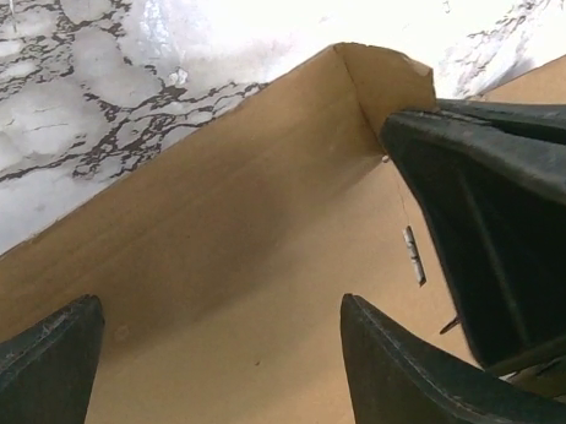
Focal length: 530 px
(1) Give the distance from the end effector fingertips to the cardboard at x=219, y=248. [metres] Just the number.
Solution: 0.027
